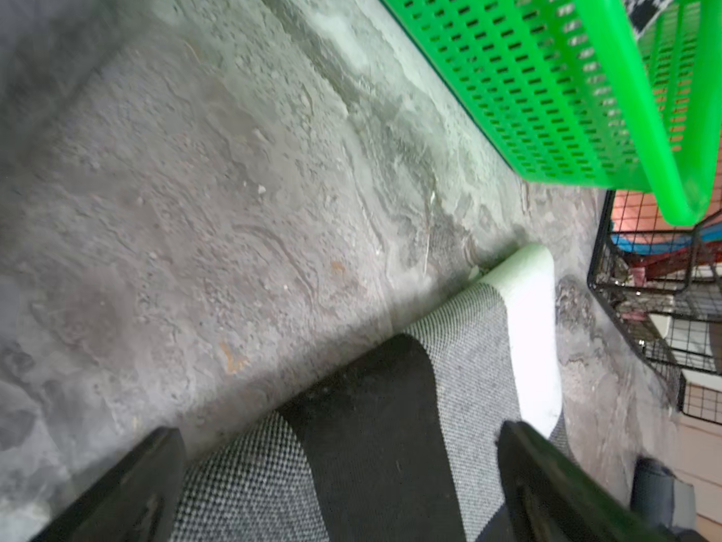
- fingertip move to the green basket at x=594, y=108: 121mm right, 63mm up, 113mm forward.
- fingertip move to the cloth at x=368, y=461: 12mm right, 64mm down, 34mm forward.
